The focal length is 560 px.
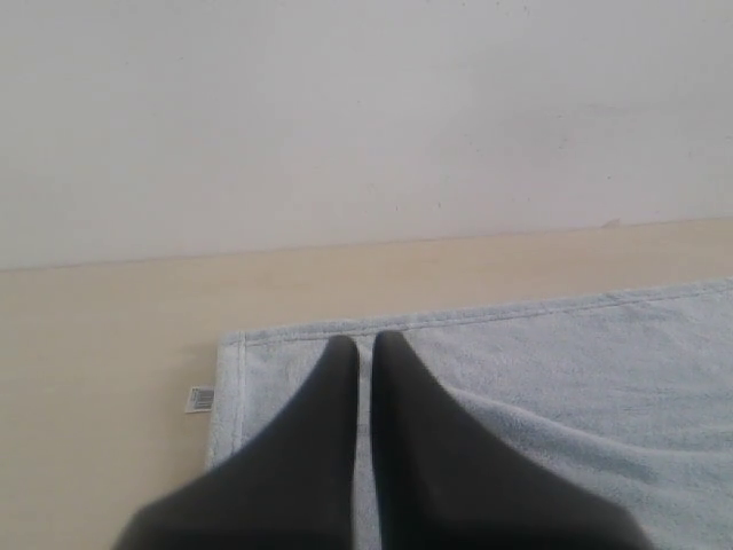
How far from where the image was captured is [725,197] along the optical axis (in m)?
0.715

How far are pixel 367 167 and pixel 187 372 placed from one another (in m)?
0.314

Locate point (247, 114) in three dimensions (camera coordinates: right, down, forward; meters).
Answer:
(-0.131, -0.151, 0.631)

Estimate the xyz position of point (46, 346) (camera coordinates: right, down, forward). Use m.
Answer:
(-0.297, 0.091, 0.532)

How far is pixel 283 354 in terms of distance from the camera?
0.491m

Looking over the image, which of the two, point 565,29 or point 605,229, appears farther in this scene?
point 605,229

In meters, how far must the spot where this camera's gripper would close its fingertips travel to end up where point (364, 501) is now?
0.262

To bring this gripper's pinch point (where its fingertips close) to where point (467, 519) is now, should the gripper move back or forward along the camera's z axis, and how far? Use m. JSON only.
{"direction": "back", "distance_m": 0.066}

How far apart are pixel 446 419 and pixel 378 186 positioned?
60.7 centimetres

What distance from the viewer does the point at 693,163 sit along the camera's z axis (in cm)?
69.1

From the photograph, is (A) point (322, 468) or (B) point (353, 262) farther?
(B) point (353, 262)

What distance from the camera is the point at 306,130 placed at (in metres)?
0.643

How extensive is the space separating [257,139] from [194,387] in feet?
0.985

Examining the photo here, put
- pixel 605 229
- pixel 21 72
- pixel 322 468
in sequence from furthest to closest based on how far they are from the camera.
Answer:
pixel 605 229 > pixel 21 72 > pixel 322 468

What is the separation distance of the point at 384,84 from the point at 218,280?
0.288m

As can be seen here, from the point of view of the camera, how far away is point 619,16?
608 mm

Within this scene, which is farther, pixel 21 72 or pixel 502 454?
pixel 21 72

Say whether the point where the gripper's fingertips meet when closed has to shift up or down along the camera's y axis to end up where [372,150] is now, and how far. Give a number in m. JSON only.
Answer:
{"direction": "up", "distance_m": 0.147}

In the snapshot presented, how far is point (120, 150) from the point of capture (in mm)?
641

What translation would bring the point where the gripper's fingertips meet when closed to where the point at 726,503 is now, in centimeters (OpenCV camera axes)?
(21.1, 11.8, 21.4)

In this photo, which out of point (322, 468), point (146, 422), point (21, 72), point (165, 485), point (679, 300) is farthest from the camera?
point (21, 72)

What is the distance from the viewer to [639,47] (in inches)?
24.56

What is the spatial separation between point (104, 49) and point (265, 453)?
627 mm

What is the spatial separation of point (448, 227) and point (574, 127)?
0.612 feet

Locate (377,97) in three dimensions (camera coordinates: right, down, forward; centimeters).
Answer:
(1.4, -16.9, 63.2)

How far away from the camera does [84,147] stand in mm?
637

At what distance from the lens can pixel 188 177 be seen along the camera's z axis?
660 millimetres
